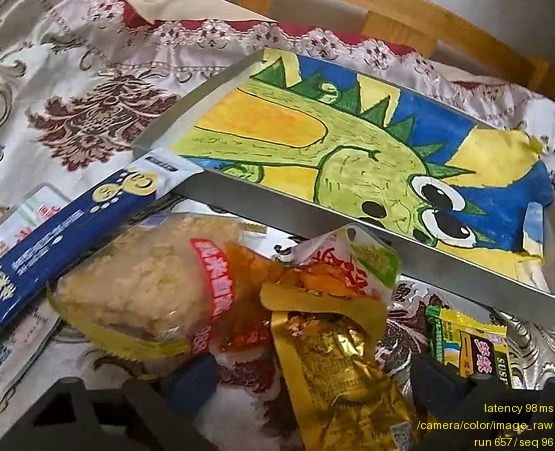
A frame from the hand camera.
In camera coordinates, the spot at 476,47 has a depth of 0.473 m.
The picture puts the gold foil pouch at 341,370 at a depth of 0.140 m.
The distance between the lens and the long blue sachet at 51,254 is 0.156 m.
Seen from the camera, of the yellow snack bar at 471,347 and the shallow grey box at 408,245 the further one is the shallow grey box.
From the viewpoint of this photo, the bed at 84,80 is 0.361 m away.
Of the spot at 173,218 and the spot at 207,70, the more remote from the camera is the spot at 207,70.
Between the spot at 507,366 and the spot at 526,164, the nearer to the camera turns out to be the spot at 507,366.
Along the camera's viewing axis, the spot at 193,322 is 0.139 m out.
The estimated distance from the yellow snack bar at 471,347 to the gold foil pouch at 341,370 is 0.082 m.
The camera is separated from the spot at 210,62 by 0.415 m.
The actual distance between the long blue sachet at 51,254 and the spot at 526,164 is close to 0.436 m.
